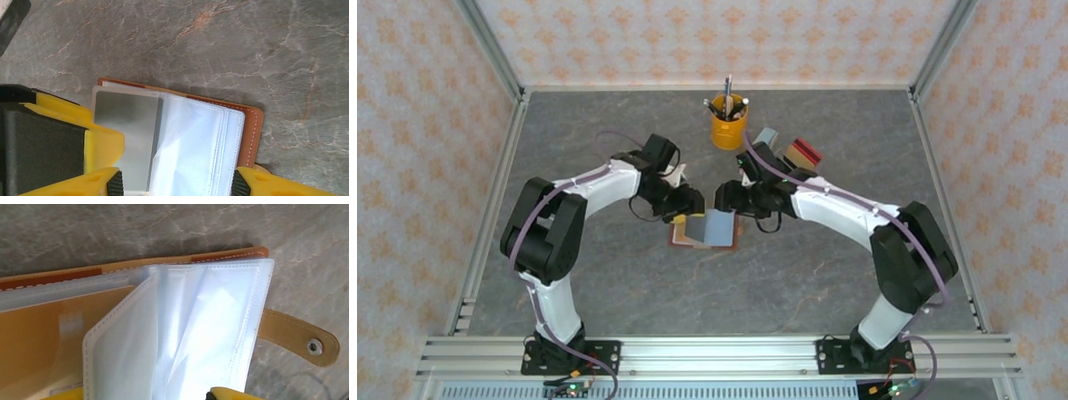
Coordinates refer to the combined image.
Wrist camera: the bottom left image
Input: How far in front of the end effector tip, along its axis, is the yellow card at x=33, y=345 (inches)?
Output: ~0.2 in
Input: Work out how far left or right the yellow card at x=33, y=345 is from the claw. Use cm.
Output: Left: 4.0 cm
